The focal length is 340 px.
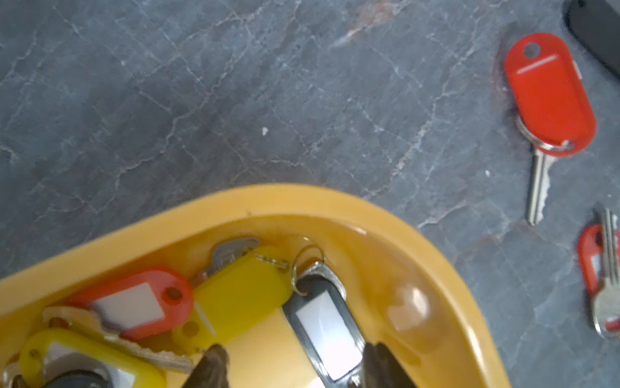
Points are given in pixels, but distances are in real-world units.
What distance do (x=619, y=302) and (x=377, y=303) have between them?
118 mm

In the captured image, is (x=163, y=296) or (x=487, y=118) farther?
(x=487, y=118)

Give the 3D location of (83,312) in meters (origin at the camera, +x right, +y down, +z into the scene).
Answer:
(-0.077, 0.037, 0.115)

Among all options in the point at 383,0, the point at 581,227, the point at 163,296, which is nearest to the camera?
the point at 163,296

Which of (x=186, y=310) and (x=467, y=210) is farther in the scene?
(x=467, y=210)

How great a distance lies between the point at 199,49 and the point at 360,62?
0.064 metres

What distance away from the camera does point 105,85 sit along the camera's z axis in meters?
0.119

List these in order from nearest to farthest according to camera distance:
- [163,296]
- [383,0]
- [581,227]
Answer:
1. [163,296]
2. [383,0]
3. [581,227]

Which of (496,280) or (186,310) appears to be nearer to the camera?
(186,310)

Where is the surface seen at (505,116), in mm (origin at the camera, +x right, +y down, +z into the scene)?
(86, -32, 150)

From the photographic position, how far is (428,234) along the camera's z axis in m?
0.146

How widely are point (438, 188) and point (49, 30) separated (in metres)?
0.161

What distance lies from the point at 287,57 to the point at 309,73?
0.034 feet

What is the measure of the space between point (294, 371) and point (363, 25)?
132mm

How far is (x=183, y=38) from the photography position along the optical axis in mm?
123

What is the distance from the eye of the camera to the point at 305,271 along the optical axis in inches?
5.22

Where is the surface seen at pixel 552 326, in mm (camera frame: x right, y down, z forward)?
(107, 54, 160)

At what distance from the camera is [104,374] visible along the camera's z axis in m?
0.117

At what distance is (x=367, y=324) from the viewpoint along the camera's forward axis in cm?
13.6

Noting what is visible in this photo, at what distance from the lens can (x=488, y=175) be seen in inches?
5.91

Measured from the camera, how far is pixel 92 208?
4.78 inches

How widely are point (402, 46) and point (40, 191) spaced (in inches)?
5.87

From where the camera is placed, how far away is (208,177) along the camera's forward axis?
128mm
